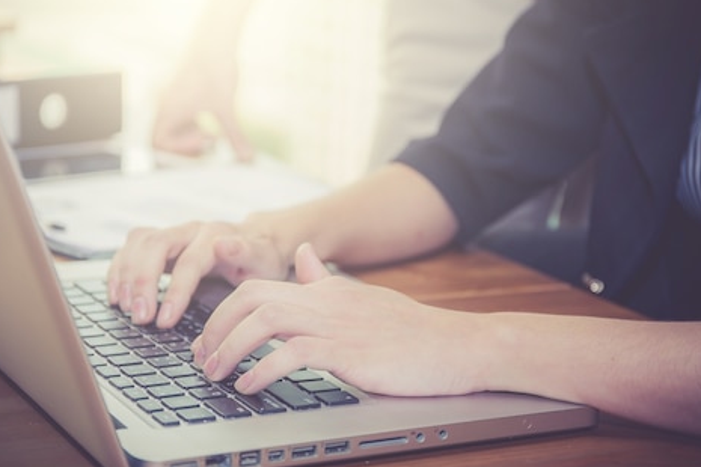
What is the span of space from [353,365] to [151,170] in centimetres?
82

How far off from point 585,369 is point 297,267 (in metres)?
0.24

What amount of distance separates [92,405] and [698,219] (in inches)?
30.4

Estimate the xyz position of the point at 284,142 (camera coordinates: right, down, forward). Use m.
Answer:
(-0.18, -0.25, 3.25)

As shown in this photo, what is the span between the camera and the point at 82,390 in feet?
2.08

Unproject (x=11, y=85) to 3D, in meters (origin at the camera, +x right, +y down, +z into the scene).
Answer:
(-0.45, -0.20, 1.54)

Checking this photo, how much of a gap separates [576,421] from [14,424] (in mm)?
364

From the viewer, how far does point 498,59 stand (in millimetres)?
1366

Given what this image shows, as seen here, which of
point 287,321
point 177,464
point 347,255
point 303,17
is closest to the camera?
point 177,464

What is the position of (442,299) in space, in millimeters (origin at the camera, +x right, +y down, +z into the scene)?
(84, 60, 1078)

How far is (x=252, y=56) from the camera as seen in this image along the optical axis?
334 centimetres

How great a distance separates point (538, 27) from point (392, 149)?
2.22 feet

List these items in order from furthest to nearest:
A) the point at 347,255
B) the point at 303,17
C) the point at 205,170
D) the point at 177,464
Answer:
the point at 303,17 → the point at 205,170 → the point at 347,255 → the point at 177,464

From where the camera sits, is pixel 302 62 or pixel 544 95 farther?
pixel 302 62

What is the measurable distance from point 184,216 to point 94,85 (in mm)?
463

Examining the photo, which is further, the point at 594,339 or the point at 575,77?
the point at 575,77

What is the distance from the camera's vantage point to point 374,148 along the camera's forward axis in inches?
79.8

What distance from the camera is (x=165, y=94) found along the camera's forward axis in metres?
1.63

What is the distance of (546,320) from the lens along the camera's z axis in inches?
32.3

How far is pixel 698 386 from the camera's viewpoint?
0.77m

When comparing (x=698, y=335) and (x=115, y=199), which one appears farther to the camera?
(x=115, y=199)

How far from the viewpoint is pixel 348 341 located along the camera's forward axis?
0.77 m

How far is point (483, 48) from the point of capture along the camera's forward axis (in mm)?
2013
